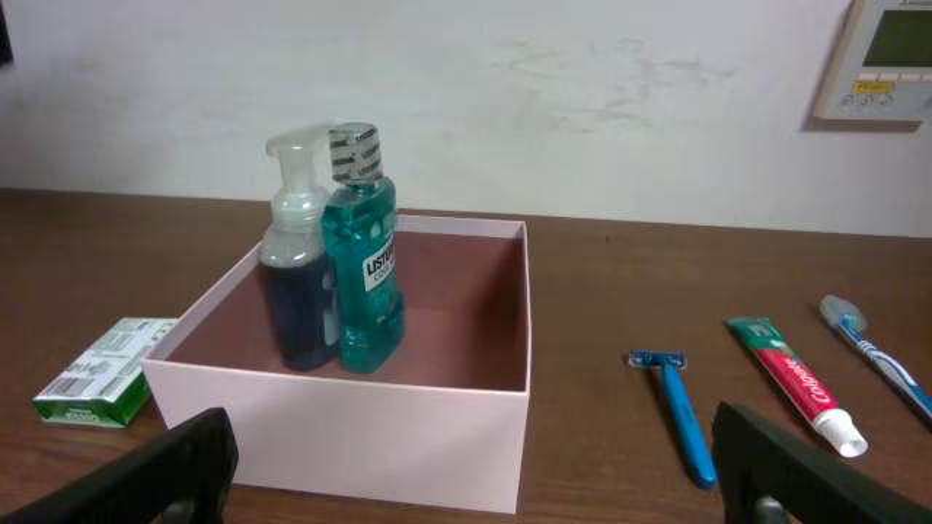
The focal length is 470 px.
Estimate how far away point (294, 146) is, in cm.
29.8
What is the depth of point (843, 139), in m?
0.54
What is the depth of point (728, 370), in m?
0.37
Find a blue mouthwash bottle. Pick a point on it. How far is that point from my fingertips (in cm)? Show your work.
Where the fingertips would meet: pixel (460, 434), depth ≈ 9.5 cm
Blue mouthwash bottle: pixel (360, 205), depth ≈ 29.9 cm
Ahead = object depth - fingertip depth = 29.9 - 9.5 = 20.4 cm
Right of the fingertips ≈ -6.4 cm
Down from the fingertips ≈ -6.9 cm
Distance = √(ahead² + right² + down²) = √(20.4² + (-6.4)² + (-6.9)²) = 22.5 cm
